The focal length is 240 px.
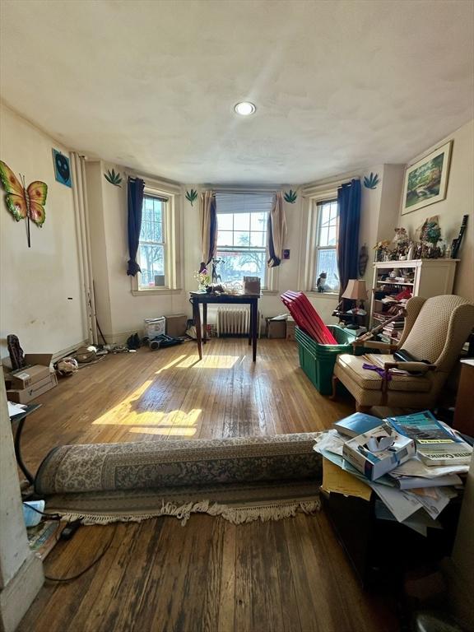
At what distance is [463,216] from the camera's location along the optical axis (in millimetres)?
2424

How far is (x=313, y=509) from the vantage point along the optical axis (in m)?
1.21

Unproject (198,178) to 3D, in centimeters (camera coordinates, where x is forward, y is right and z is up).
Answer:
(410, -64, 230)

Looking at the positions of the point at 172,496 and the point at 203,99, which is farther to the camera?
the point at 203,99

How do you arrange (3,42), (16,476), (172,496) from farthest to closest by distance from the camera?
(3,42)
(172,496)
(16,476)

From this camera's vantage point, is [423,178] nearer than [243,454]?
No

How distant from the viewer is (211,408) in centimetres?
213

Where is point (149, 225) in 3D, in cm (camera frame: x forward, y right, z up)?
(423, -152, 156)

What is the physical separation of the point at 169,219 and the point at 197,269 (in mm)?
1018

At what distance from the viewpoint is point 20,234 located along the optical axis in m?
2.46

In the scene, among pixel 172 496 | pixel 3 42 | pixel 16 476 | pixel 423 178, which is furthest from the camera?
pixel 423 178

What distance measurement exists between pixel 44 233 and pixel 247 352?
291cm

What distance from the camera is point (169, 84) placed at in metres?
1.97

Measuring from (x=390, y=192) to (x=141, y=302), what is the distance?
4.13 metres

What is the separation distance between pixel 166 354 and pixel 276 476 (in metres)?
2.59

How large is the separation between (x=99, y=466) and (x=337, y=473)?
46.1 inches

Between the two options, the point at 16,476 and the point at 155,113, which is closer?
the point at 16,476

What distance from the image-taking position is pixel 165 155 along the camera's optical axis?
128 inches

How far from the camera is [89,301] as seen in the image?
3.58m

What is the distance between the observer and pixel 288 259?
14.8ft

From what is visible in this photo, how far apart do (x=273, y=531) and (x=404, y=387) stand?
134 centimetres

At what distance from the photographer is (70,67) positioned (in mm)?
1817

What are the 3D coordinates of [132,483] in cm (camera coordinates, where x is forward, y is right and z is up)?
(127, -54, -87)
